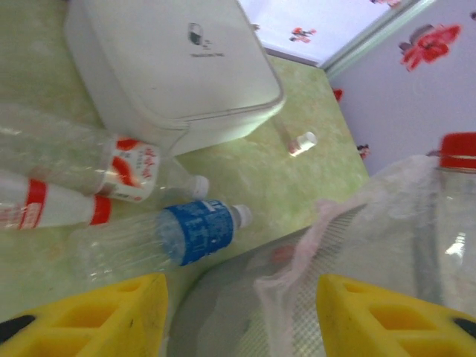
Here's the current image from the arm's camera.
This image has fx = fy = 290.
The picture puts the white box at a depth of 0.336 m.
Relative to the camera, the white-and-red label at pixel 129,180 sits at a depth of 0.290 m.
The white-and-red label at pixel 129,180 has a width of 0.047 m.
